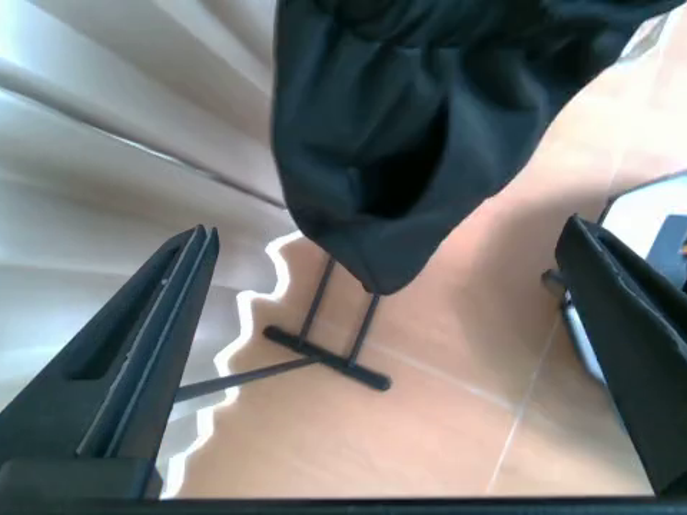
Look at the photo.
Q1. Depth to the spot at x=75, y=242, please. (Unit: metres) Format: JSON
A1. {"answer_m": 0.72}

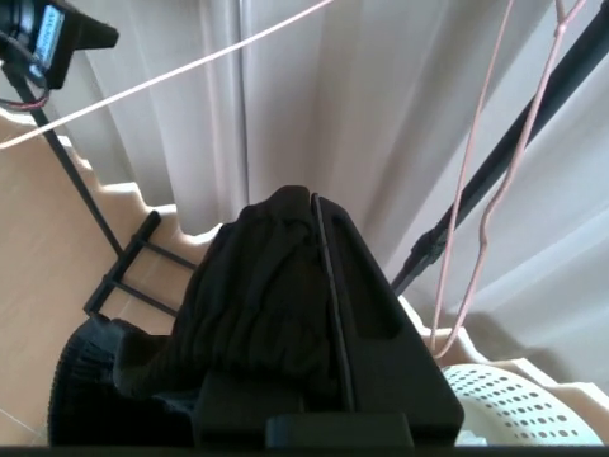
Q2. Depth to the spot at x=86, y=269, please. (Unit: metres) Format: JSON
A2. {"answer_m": 1.33}

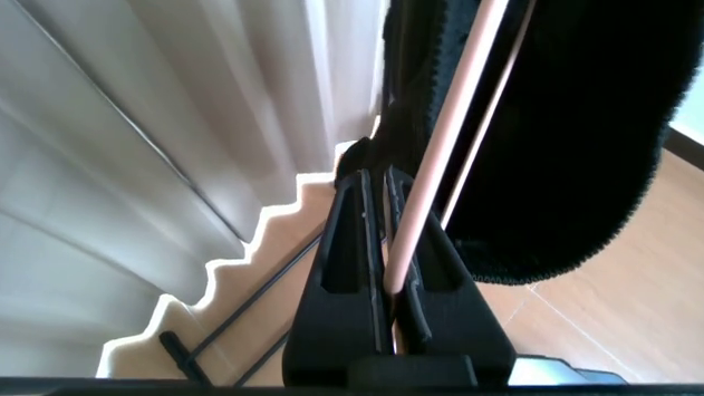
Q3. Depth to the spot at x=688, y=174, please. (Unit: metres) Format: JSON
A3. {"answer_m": 1.34}

